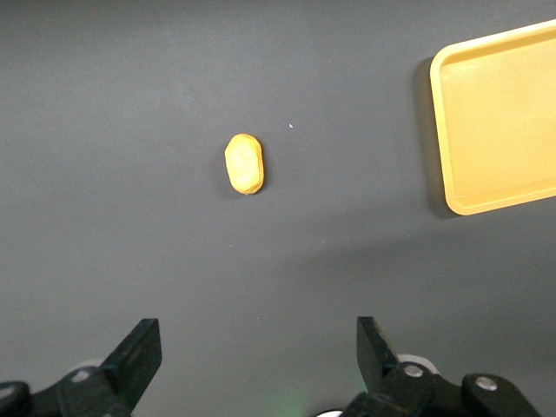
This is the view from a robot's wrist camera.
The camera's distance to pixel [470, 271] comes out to twenty-three inches.
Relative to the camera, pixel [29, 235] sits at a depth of twenty-three inches.
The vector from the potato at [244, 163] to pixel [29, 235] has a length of sixteen inches.
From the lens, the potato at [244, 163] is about twenty inches away.
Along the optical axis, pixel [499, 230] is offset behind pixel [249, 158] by three inches.
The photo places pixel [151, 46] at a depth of twenty inches.
